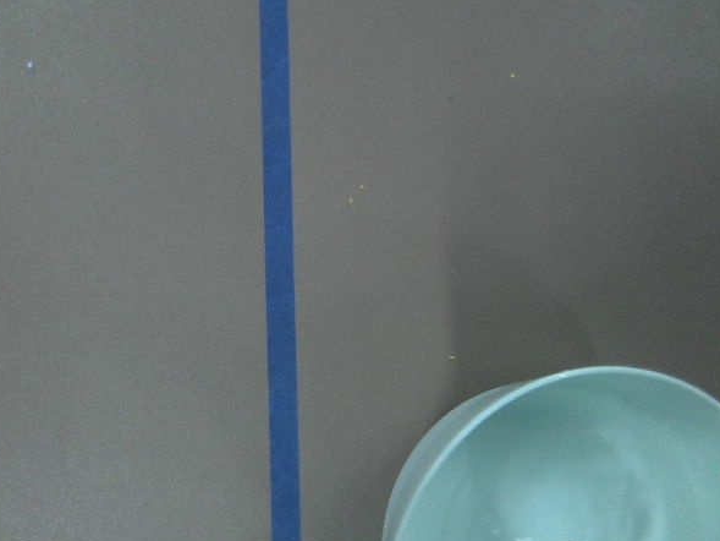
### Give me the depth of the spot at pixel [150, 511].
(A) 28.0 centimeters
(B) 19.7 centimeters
B

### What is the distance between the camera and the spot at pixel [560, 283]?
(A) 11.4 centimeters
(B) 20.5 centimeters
B

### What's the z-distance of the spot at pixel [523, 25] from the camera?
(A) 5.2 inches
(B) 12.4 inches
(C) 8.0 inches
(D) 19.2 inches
C

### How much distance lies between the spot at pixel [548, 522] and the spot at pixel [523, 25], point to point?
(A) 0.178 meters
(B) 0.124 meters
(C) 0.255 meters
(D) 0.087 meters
A

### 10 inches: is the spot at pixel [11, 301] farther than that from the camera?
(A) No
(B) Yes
A

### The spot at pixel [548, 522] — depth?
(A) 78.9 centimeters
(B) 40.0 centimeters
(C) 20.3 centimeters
C

